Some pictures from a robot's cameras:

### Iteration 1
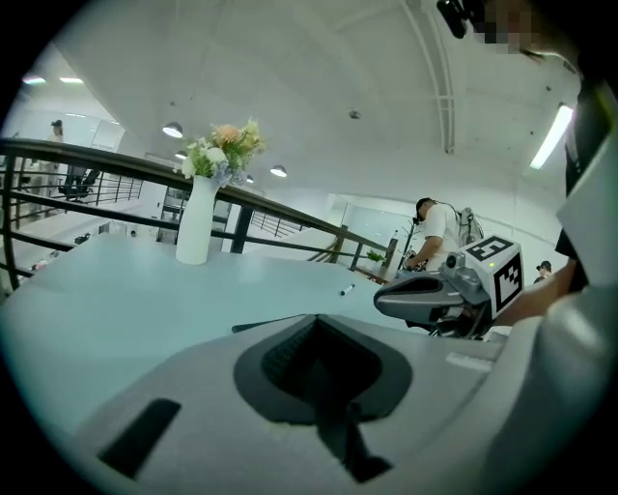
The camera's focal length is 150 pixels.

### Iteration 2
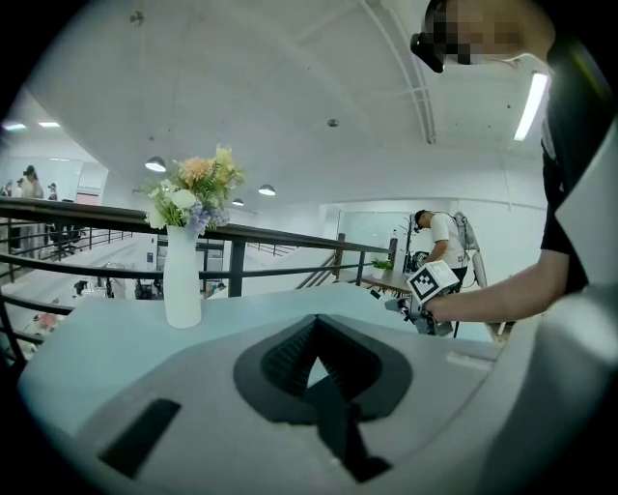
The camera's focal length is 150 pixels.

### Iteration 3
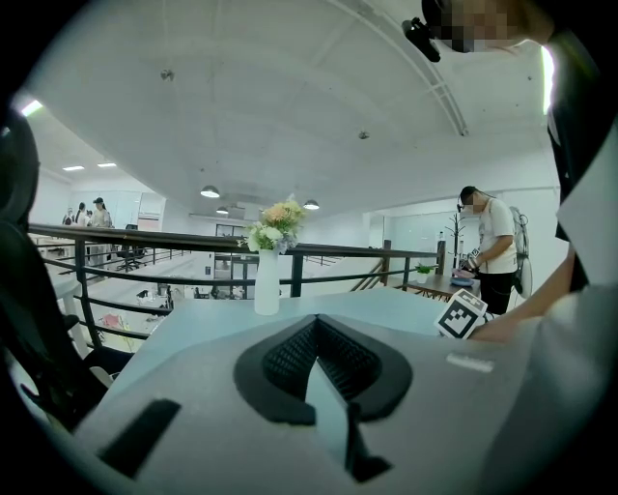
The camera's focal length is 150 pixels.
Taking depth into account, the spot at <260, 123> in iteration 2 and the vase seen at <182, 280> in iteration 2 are 3.9 m apart.
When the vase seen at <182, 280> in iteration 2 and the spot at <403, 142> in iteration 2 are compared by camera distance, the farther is the spot at <403, 142> in iteration 2.
